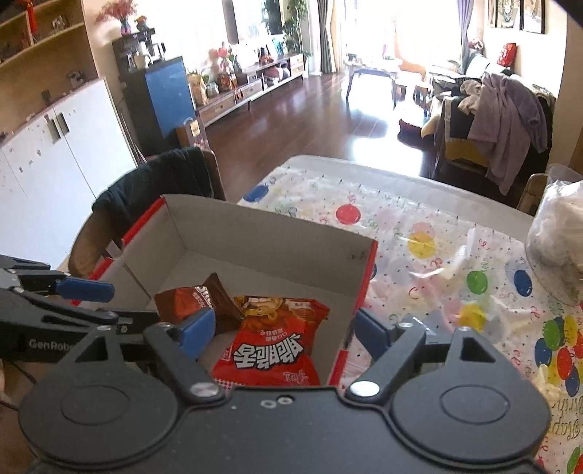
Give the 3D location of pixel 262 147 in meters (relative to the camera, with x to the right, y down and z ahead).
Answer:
(-0.194, -0.874, 2.244)

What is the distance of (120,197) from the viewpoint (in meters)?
0.499

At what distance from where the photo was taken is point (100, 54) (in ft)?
4.274

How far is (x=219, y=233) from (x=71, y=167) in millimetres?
1619

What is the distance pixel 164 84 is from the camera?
166.3cm

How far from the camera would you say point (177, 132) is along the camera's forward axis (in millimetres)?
1957

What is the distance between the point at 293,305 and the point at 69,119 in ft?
5.868

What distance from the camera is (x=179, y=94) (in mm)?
1832

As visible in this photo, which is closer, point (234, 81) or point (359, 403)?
point (359, 403)

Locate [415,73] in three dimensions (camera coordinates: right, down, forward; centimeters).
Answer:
(202.8, -271.6, 323.1)

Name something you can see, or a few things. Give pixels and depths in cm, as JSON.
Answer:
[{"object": "red bag", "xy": [273, 346], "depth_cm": 23.2}, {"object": "Oreo bag", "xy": [193, 295], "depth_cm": 29.2}, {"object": "balloon-print tablecloth", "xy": [456, 255], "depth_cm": 35.6}]

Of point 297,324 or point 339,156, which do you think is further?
point 339,156

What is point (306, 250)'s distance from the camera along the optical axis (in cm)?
30.2

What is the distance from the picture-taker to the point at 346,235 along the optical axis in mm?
264

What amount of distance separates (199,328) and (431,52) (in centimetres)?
473.8

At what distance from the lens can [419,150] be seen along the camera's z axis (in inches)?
80.67

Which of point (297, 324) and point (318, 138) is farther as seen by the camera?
point (318, 138)

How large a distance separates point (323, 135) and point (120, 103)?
1.811 m
